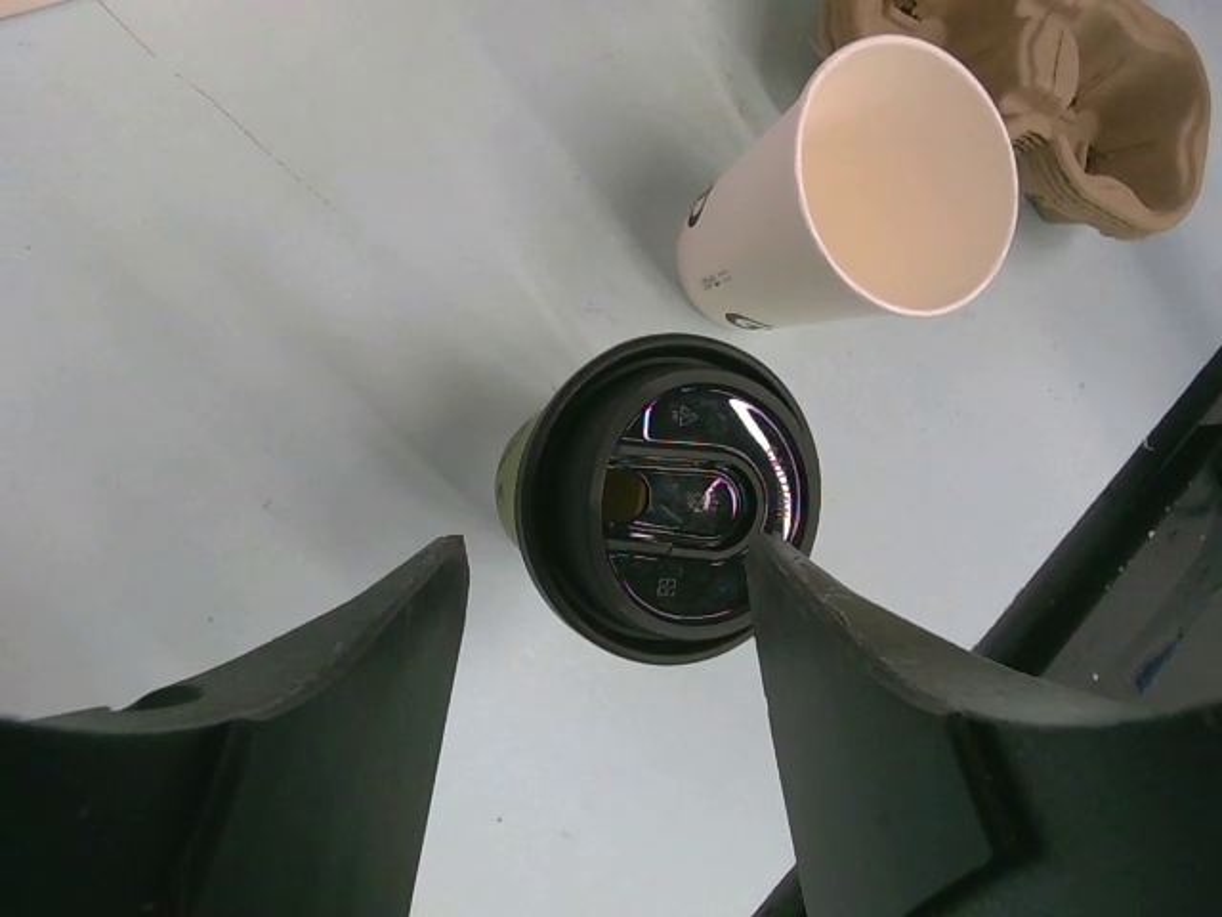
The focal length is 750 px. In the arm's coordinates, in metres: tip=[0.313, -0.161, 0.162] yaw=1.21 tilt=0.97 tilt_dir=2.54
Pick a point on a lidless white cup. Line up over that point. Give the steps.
Lidless white cup: at (860, 191)
Where the gripper would land: (555, 541)
Error right in the picture ≈ 0.133 m
Error up in the picture ≈ 0.127 m
Picture right, in the arm's axes = (cos(yaw), sin(yaw)) = (cos(1.21), sin(1.21)) = (0.353, 0.936)
Picture up, in the arm's axes = (-sin(yaw), cos(yaw)) = (-0.936, 0.353)
Move = error right × picture right + error up × picture up = 0.133 × (0.353, 0.936) + 0.127 × (-0.936, 0.353) = (-0.072, 0.169) m
Target = tip + move = (0.313, -0.161) + (-0.072, 0.169) = (0.241, 0.008) m
Distance to move = √((-0.072)² + 0.169²) = 0.184 m
Already lined up (within 0.02 m)? 0.184 ≥ 0.02, so no
